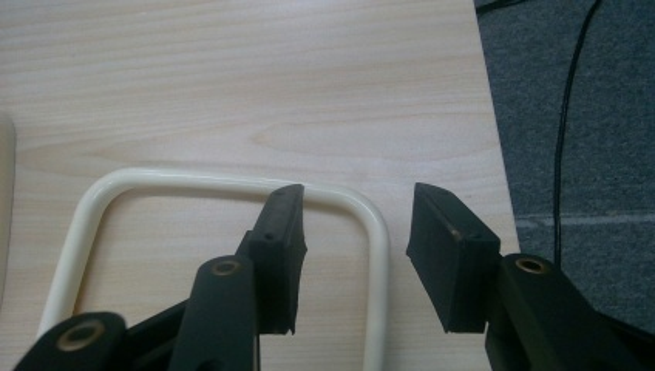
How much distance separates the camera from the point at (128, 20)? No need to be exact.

approximately 21 centimetres

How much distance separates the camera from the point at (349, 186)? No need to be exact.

approximately 17 centimetres

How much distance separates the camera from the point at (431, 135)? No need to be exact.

approximately 17 centimetres

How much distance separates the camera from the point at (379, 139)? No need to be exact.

approximately 18 centimetres

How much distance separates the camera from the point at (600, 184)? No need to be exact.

approximately 76 centimetres

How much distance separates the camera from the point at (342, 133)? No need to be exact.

approximately 18 centimetres

